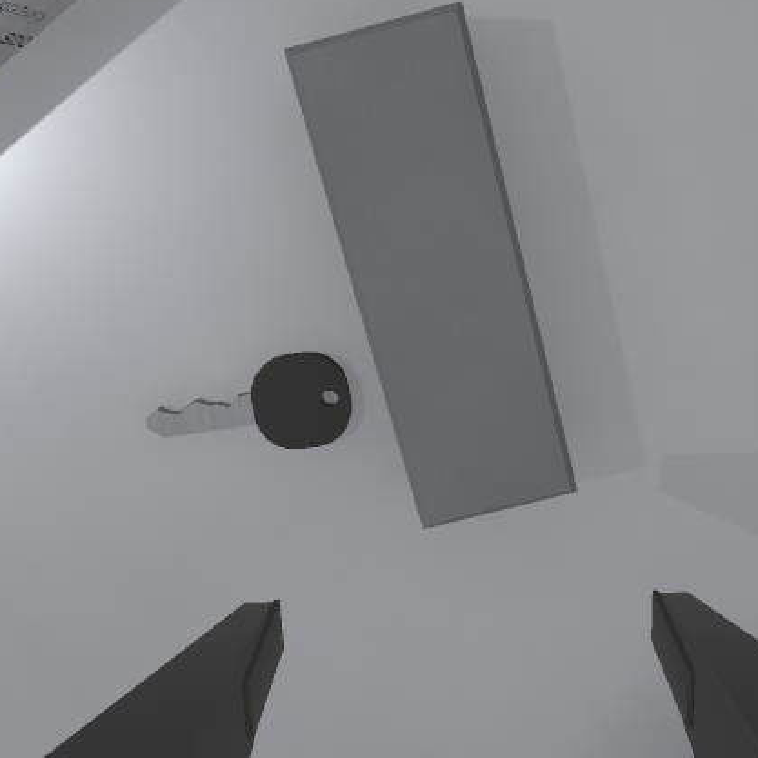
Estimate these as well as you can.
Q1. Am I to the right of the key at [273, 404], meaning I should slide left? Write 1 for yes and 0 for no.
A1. 1

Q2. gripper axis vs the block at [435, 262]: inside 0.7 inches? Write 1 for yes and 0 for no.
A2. 0

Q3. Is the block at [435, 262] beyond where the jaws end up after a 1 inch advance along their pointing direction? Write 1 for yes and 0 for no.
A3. 1

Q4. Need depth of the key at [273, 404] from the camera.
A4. ~7.2 inches

